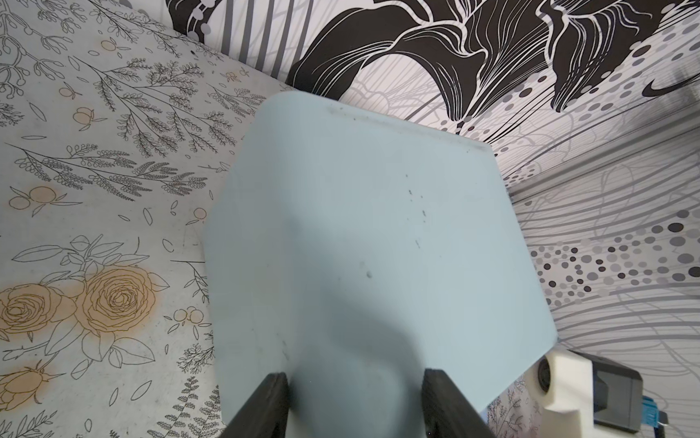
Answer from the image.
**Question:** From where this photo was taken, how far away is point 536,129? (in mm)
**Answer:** About 464 millimetres.

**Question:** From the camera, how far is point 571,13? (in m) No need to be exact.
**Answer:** Roughly 0.30 metres.

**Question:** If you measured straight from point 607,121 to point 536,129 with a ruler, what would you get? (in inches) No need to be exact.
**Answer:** Around 5 inches, point to point.

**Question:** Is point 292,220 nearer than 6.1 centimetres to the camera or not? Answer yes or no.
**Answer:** no

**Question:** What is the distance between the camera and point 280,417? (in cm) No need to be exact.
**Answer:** 8 centimetres.

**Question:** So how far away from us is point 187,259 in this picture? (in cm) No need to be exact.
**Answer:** Depth: 21 centimetres.

